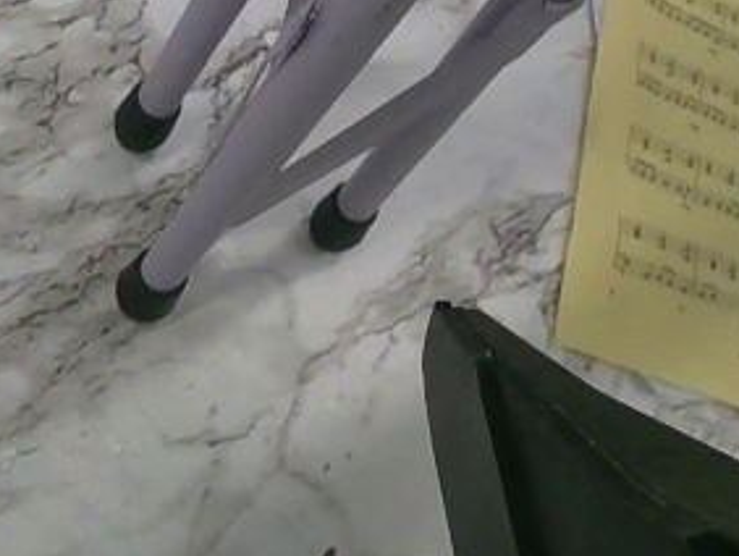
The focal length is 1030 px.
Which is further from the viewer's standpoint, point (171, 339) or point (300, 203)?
point (300, 203)

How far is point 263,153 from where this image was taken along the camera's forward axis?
8.97 inches

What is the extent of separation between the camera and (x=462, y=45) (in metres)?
0.245

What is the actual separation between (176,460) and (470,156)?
0.163m

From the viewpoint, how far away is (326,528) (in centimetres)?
33.6

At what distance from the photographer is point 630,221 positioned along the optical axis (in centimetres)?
41.7

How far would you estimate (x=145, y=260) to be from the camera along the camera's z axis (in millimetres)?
291

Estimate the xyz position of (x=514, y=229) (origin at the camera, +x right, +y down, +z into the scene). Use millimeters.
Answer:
(54, -19, 398)

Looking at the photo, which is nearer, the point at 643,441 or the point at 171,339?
the point at 643,441

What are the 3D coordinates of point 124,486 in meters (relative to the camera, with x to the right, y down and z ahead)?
(-0.075, 0.064, 0.314)

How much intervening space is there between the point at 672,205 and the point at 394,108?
0.201 meters

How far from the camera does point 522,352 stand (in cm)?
12.7

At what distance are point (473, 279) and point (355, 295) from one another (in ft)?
0.156

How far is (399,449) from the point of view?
1.161ft

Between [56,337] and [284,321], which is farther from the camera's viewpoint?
[284,321]

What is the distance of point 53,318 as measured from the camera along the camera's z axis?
319 mm

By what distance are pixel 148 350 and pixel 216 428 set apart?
3.3 centimetres

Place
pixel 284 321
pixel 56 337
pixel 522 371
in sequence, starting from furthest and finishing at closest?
pixel 284 321 > pixel 56 337 > pixel 522 371

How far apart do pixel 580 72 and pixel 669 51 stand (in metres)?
0.047

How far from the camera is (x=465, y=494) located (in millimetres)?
136

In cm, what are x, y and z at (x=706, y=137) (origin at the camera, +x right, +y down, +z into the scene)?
(13.9, -5.9, 44.5)

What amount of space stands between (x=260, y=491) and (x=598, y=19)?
247mm

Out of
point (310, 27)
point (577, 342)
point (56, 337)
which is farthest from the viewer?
point (577, 342)
